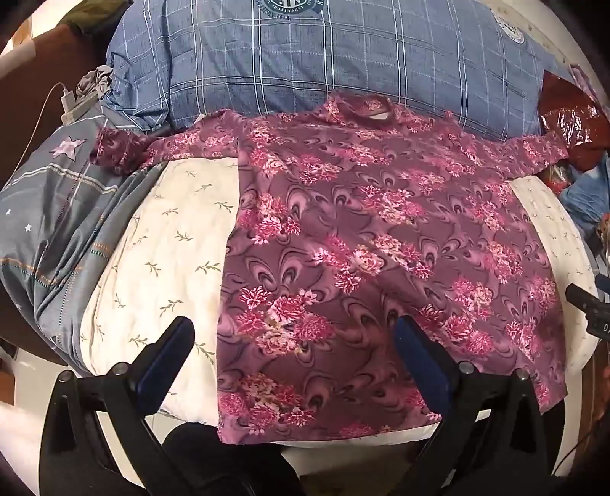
Identify the one closer to the camera: the spot at 424,188 or the spot at 294,105.
spot at 424,188
Checking: how far is the spot at 169,169 from my camera right now? Report lengths in inches. Just the number.
12.6
I want to know how far the spot at 169,169 is from the spot at 281,255. Report lengths in inches. Just the number.
10.2
Is the spot at 281,255 or is the spot at 483,197 the farther one from the camera?
spot at 483,197
Report the depth value at the spot at 293,141. Report lengths in inches. Just the number.
12.3
In this image, is the spot at 480,177 over 20 inches away from the camera? Return a boolean.
False
